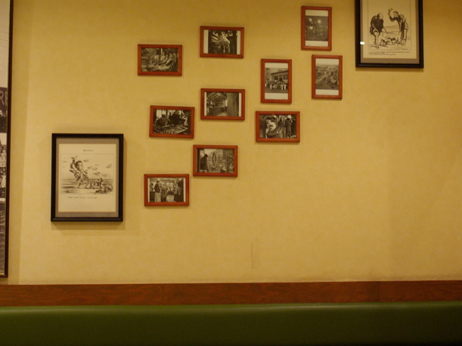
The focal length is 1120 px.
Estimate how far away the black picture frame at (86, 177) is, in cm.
429.1
